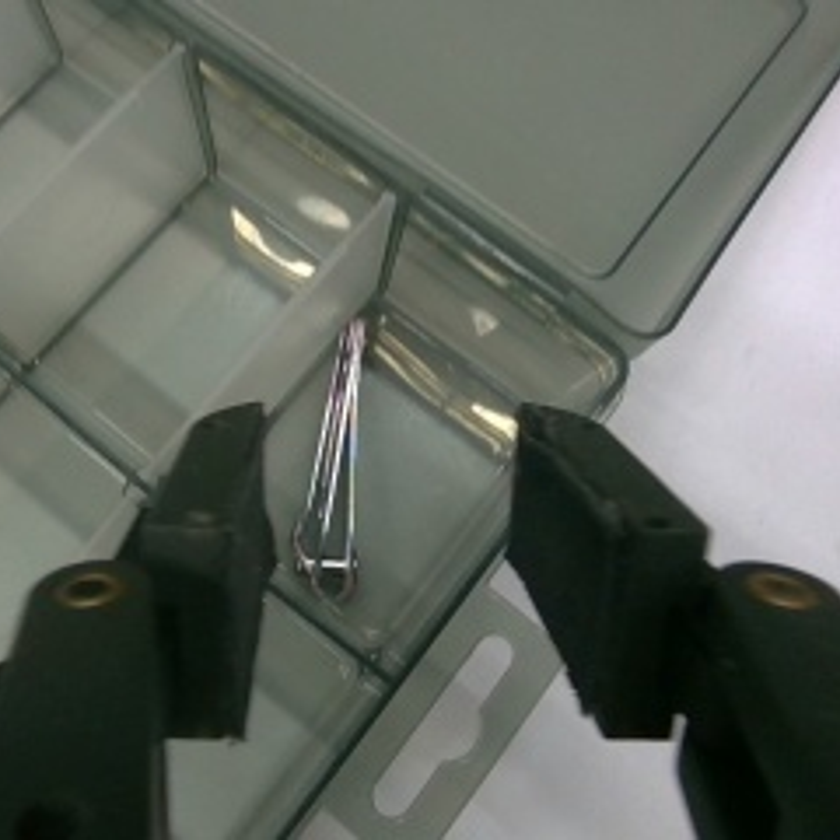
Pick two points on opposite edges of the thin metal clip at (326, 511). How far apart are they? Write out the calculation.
Physical span ~ 4.7 cm
Edge pixels: (323, 592), (333, 369)
Apparent span = sqrt((333 - 323)**2 + (592 - 369)**2) = 223 px
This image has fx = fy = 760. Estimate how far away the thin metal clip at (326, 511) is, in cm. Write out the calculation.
Depth = focal length * physical span / apparent span = 760 * 4.7 / 223 = 16.0 cm
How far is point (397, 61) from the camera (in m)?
0.179
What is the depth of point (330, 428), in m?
0.162
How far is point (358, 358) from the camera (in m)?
0.165
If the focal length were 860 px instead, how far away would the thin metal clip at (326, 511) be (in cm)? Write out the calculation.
Depth = focal length * physical span / apparent span = 860 * 4.7 / 223 = 18.1 cm
